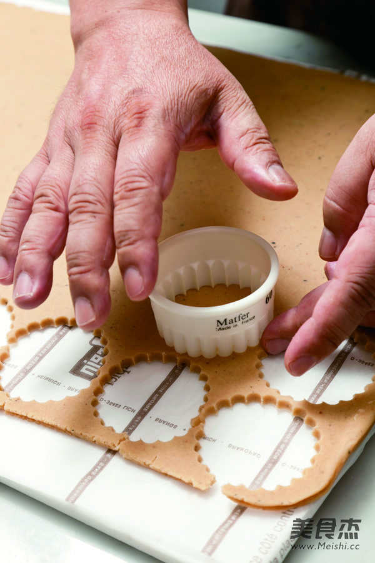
How far off is the cut-out circle in dough at <249, 441> from whoever took this picture? (in centimetres) Leave out the unit. 42
How far off is the white plastic cookie cutter from whoever took this picture? (in centimetres) Leave out the unit. 49
How far off is the spot at <344, 272> from whoever took this picture? (in centimetres) Leave out the unit. 41
How far off is the spot at <2, 332> from whoever took this picture? (in centimetres) Leave out the unit. 49
How far off is the spot at <72, 477> from whoever took this picture? (in centimetres) Leave out the unit. 42
How far off is the spot at <312, 227> from whoever took this picture? (in centimetres) Leave out the unit. 52
Give the 3D distance separating the cut-out circle in dough at <249, 441> and the white plastic cookie cutter at <212, 270>. (in centimetres) Leave out the unit. 11
